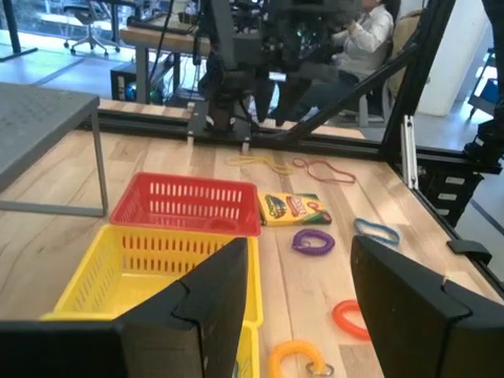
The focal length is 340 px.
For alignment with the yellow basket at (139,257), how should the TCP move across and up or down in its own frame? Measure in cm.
left 14.8 centimetres, down 12.6 centimetres

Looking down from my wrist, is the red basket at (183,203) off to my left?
yep

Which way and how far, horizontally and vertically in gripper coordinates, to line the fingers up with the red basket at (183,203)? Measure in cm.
left 12.9 centimetres, down 11.0 centimetres

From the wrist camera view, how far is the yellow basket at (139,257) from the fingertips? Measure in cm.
approx. 28.4 centimetres

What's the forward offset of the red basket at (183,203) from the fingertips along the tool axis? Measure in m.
approx. 0.317 metres

